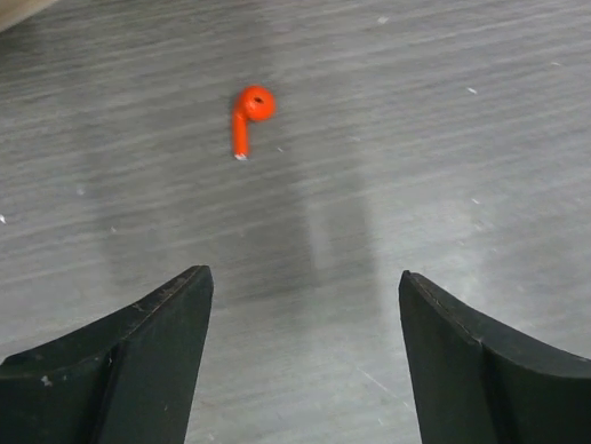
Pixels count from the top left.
<question>What's the distance from my viewpoint to the loose earbud at x=256, y=103 in cm?</question>
<answer>About 19.7cm</answer>
<question>In this picture, how far from the camera is the table at x=493, y=123 in cm?</question>
<answer>About 21.1cm</answer>
<question>Work out how far the point at x=170, y=205 is from the camera's viewpoint. Use cm.</question>
<answer>About 20.6cm</answer>
<question>At what distance from the camera does the point at x=380, y=176 appear in cm?</question>
<answer>About 20.9cm</answer>
<question>Report the depth value at the point at x=164, y=179. Use cm.</question>
<answer>About 20.5cm</answer>
<question>Camera-to-point at x=216, y=256 range in cm?</question>
<answer>About 20.7cm</answer>
<question>Please tell me the depth of the point at x=106, y=126 as seen from the camera. Use cm.</question>
<answer>About 20.4cm</answer>
<question>Find the depth of the point at x=437, y=128. Use cm.</question>
<answer>About 21.0cm</answer>
